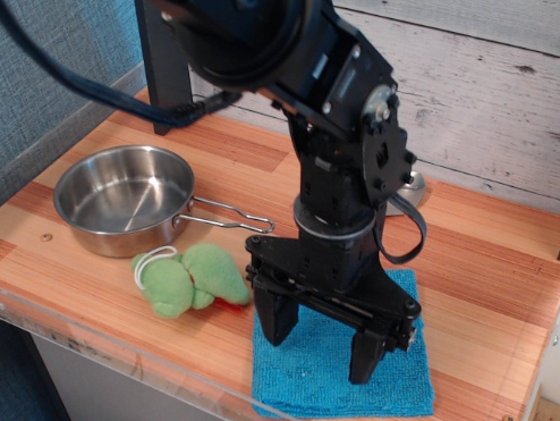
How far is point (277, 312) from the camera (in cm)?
38.8
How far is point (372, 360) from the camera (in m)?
0.364
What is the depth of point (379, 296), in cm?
35.2
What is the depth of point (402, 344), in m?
0.359
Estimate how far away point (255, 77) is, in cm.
20.8
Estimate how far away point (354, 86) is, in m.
0.256
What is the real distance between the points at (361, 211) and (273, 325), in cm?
10.2
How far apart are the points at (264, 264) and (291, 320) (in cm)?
5.2
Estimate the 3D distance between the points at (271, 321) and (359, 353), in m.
0.056
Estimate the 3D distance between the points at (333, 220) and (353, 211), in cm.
1.0
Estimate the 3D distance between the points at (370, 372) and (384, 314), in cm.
3.8
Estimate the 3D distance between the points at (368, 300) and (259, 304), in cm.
6.9
